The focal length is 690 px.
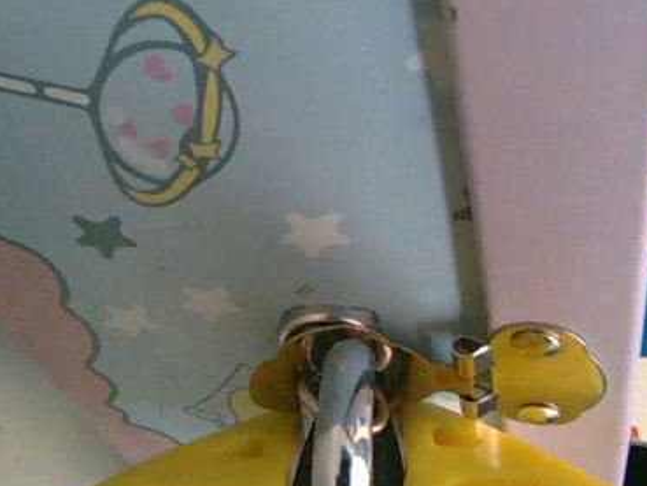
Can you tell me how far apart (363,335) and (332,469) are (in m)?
0.02

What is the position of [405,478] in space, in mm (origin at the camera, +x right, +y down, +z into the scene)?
(9, 25, 74)

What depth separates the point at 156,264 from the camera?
76 millimetres

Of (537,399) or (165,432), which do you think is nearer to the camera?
(537,399)

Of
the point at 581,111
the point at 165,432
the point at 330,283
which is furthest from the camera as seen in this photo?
the point at 165,432

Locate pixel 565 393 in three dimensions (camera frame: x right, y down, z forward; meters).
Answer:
(0.029, 0.018, 0.084)

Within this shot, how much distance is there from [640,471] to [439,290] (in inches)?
5.25

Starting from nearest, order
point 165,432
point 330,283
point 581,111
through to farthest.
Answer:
1. point 581,111
2. point 330,283
3. point 165,432

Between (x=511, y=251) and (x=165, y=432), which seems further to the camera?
(x=165, y=432)

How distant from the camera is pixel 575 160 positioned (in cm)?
5.8

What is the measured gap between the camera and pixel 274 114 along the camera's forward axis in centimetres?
6.0

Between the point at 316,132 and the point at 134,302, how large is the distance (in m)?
0.04

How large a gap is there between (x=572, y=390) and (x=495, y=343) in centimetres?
1.3

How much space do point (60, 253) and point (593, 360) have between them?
61mm

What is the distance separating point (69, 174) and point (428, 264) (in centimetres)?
3.7

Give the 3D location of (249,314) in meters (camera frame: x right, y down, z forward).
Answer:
(-0.009, 0.008, 0.081)

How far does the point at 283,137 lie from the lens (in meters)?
0.06

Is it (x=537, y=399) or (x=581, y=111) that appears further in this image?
(x=537, y=399)

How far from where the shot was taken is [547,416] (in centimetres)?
8.7

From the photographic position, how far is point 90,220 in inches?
2.83

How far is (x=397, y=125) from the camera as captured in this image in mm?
59

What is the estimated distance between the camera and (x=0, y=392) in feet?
0.35

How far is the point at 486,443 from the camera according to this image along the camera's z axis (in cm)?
8.1
